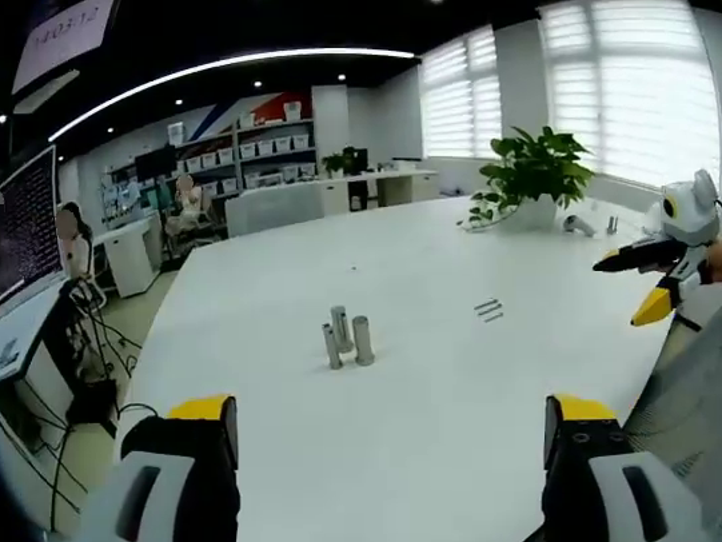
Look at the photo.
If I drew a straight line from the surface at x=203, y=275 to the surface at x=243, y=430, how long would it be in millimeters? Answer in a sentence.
distance from the surface at x=203, y=275 to the surface at x=243, y=430 is roughly 579 millimetres

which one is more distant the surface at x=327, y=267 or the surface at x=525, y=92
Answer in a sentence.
Of the pair the surface at x=327, y=267 and the surface at x=525, y=92, the one farther out is the surface at x=525, y=92.

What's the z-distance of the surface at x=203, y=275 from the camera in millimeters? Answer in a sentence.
The distance from the camera to the surface at x=203, y=275 is 716 millimetres.

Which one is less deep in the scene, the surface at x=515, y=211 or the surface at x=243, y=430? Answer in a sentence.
Between the surface at x=515, y=211 and the surface at x=243, y=430, the one that comes first in depth is the surface at x=243, y=430.

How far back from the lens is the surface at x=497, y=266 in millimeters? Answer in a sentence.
The range from the camera to the surface at x=497, y=266 is 580 millimetres.

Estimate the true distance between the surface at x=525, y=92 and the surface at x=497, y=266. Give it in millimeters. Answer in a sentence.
The surface at x=497, y=266 lies at a distance from the surface at x=525, y=92 of about 2701 millimetres.

